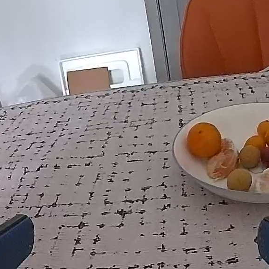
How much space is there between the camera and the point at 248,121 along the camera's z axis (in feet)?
1.522

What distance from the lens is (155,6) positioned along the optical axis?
178.9cm

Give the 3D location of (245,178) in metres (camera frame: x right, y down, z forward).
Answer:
(0.114, 0.045, 0.347)

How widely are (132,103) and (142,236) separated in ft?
1.129

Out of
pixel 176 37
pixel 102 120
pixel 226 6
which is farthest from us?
pixel 176 37

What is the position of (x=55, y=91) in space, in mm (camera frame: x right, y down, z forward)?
(-475, -257, 2069)

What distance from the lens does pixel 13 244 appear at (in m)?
0.110

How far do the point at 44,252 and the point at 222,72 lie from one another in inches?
27.70

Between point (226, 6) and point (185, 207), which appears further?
point (226, 6)

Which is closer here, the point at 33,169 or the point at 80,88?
the point at 33,169

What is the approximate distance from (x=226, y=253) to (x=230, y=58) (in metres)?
0.701

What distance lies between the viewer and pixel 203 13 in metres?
0.886

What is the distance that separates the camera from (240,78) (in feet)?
2.198

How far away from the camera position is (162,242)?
0.323 m

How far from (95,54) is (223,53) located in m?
1.181

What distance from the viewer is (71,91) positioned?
1.999 metres

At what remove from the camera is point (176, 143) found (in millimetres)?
410
